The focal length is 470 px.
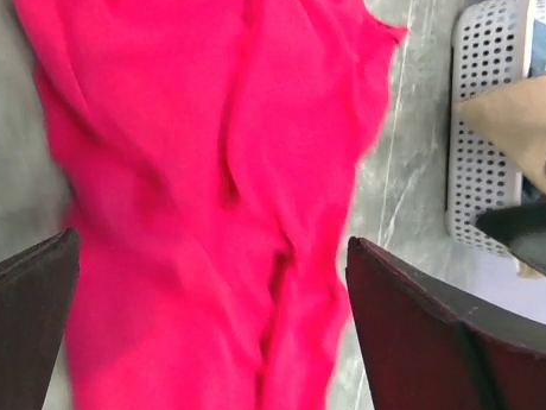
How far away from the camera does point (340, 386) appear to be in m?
0.43

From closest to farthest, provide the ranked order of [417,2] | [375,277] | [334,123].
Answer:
1. [375,277]
2. [334,123]
3. [417,2]

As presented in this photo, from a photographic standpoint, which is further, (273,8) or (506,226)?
(506,226)

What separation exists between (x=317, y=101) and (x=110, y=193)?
0.16 metres

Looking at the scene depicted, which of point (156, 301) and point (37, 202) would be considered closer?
point (37, 202)

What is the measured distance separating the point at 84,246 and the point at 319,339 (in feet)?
0.67

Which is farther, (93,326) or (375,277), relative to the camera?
(93,326)

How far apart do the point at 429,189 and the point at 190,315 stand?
408 mm

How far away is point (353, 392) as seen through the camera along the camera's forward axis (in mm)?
452

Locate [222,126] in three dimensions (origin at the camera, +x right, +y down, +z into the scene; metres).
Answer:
(-0.026, -0.041, 0.240)

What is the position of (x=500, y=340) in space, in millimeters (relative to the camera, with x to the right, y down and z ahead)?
(33, 20, 72)

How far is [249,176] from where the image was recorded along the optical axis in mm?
260

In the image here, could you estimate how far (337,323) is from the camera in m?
0.37

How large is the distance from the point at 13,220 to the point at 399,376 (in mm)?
149

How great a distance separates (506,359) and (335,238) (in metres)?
0.28

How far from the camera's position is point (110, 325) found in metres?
0.20

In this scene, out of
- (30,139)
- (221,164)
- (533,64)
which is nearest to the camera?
(30,139)

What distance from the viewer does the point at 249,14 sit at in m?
0.25

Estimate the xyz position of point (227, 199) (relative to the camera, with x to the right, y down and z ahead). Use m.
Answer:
(-0.025, -0.003, 0.255)

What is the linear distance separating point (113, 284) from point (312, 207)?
6.15 inches

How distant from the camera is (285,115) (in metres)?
0.28

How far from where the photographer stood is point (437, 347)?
0.09 metres

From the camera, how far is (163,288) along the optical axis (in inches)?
8.66
